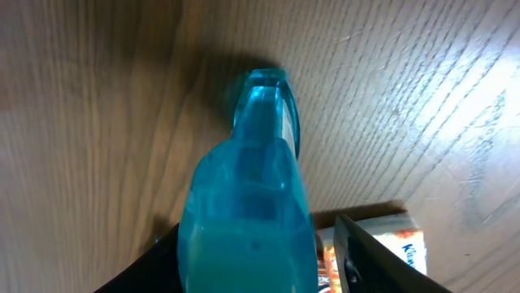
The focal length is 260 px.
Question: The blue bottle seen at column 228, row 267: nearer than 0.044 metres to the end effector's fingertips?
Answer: Yes

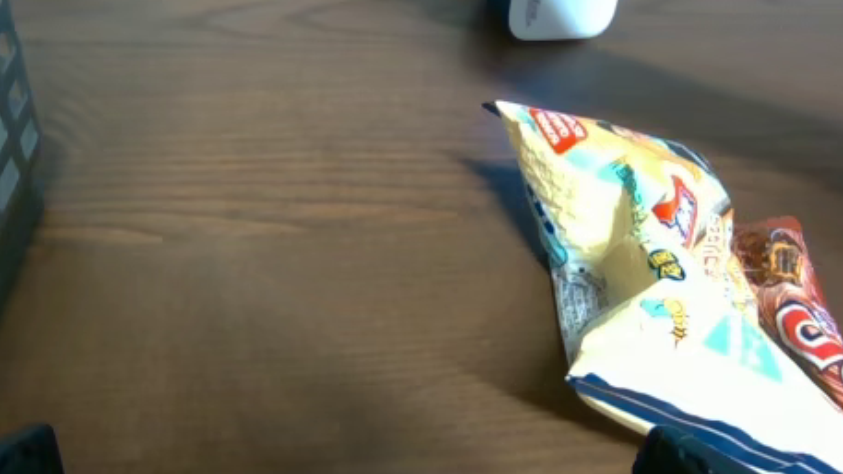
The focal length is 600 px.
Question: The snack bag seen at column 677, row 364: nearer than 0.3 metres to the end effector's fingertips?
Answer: Yes

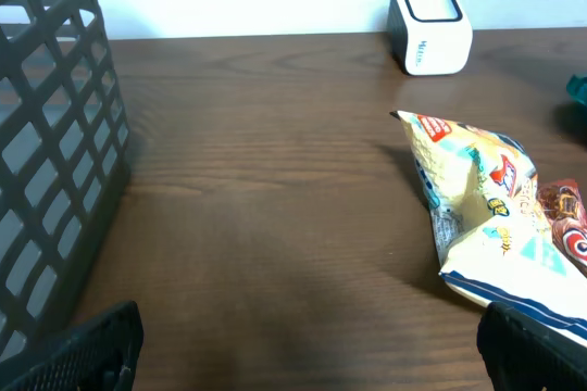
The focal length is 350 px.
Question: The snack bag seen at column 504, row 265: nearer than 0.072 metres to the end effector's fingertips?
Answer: No

